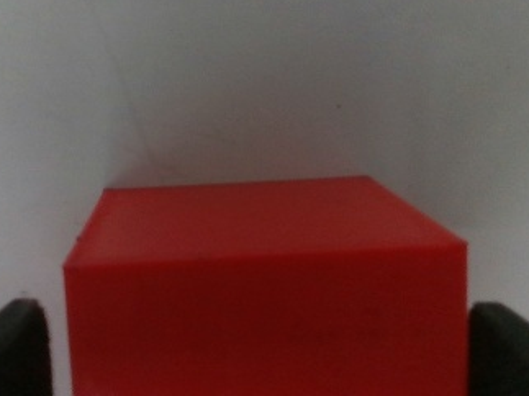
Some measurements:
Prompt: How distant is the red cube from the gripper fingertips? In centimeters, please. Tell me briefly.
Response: The gap is 2.8 cm.

